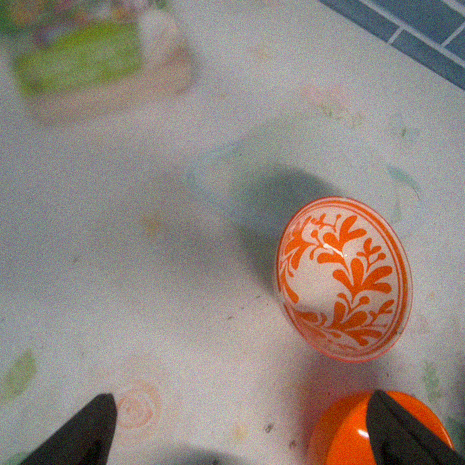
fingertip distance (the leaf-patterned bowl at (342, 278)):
17 centimetres.
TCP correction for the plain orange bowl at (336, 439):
Right 6 centimetres, then down 9 centimetres.
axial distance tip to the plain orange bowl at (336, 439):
4 centimetres.
